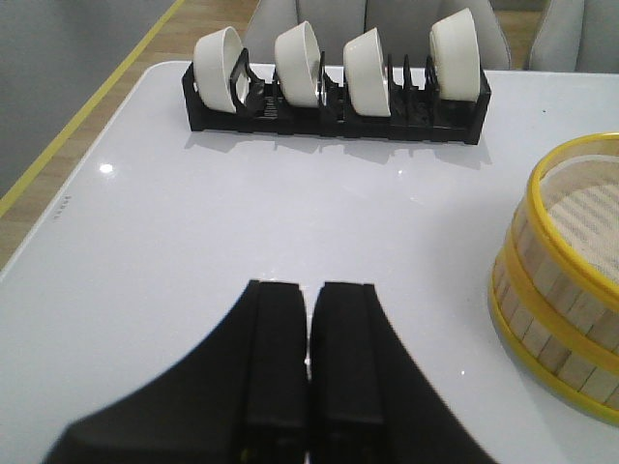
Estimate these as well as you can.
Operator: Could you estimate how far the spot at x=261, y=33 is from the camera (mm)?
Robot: Approximately 842 mm.
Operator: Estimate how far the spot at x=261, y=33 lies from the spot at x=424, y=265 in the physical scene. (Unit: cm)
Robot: Approximately 55.0 cm.
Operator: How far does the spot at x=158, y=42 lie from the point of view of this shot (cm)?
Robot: Approximately 279.3 cm.
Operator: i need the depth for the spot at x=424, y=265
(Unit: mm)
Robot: Approximately 489 mm.
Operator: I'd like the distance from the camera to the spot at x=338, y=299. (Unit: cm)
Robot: Approximately 10.8 cm.
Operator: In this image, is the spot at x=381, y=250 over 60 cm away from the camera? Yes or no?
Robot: No.
